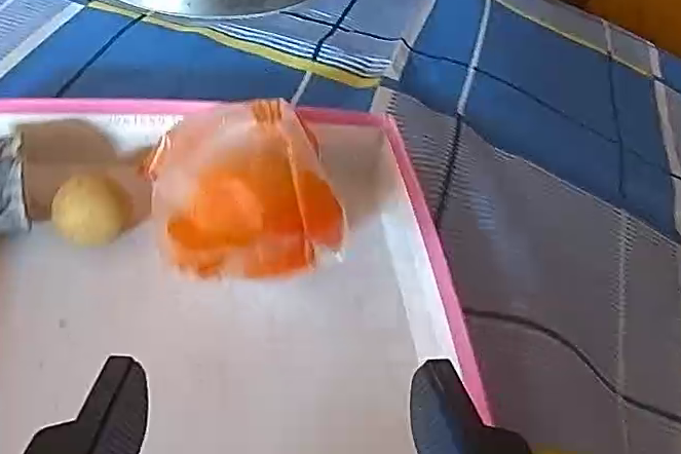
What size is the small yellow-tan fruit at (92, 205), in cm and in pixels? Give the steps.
Real size ≈ 2.5 cm
Opposite edges: (63, 236), (115, 183)
Size in pixels = √((115 − 63)² + (236 − 183)²) = 74 px
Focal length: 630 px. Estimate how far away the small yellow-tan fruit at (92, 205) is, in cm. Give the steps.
Depth = focal length × real size ÷ size in pixels = 630 × 2.5 ÷ 74 = 21.3 cm
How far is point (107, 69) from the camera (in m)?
0.285
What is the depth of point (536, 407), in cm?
18.3
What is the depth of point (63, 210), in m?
0.204
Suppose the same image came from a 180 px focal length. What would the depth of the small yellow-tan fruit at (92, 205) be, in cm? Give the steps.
Depth = focal length × real size ÷ size in pixels = 180 × 2.5 ÷ 74 = 6.1 cm
